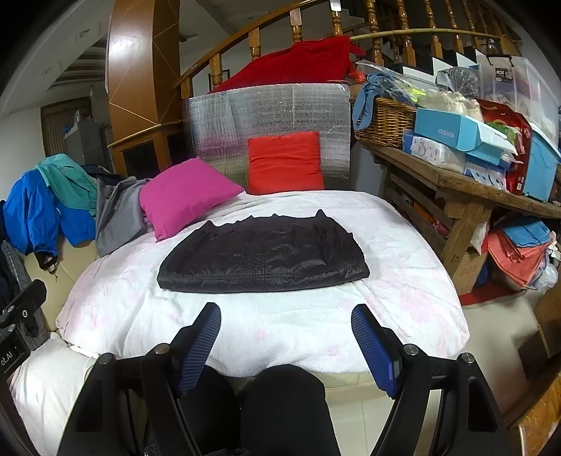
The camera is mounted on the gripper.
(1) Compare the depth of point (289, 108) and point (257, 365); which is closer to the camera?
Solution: point (257, 365)
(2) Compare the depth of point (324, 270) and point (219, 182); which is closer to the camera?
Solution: point (324, 270)
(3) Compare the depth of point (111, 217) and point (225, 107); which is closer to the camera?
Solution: point (111, 217)
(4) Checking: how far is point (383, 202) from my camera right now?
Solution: 0.889 m
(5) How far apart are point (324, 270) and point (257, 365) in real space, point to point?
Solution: 0.249 m
